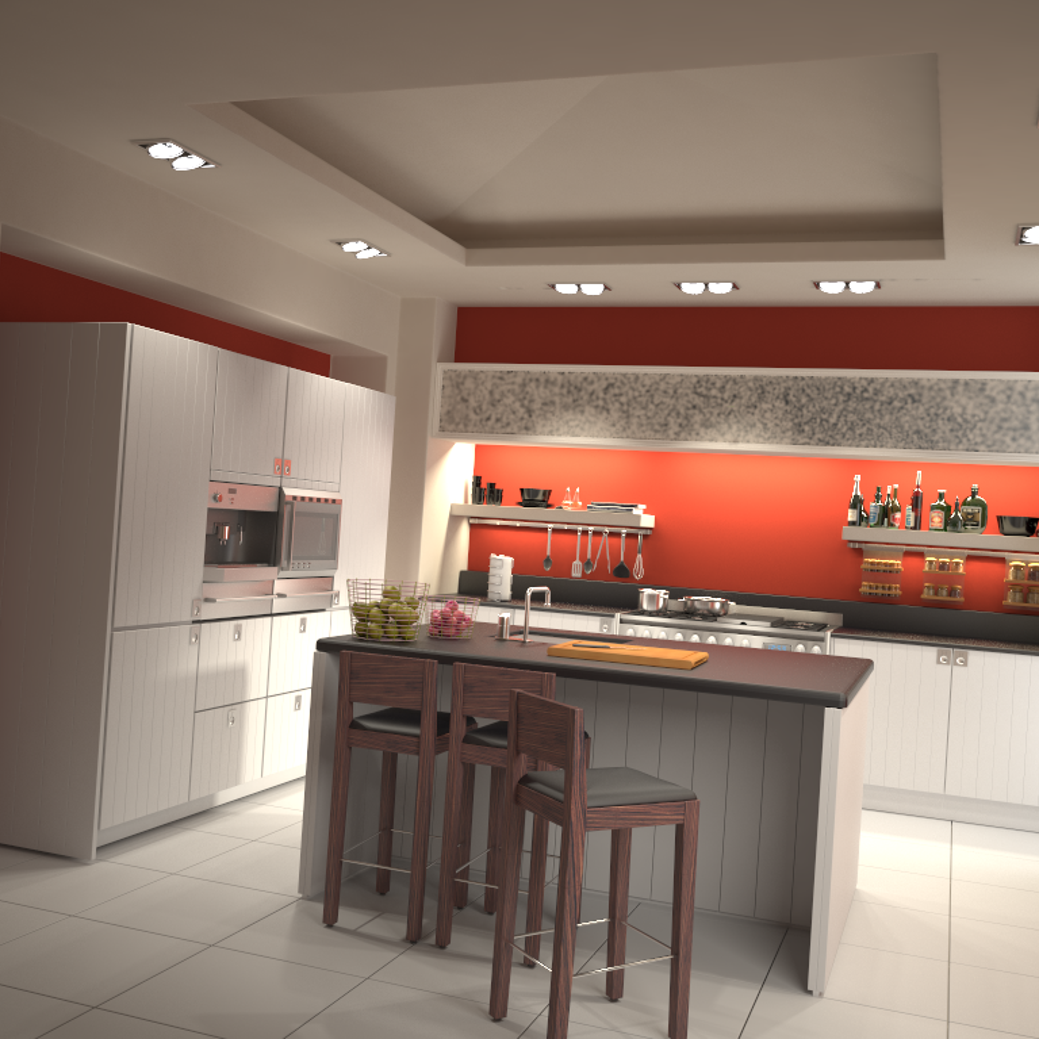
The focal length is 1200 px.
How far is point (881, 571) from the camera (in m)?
7.597
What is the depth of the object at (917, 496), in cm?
747.0
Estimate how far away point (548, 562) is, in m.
8.426
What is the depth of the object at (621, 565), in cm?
831.2
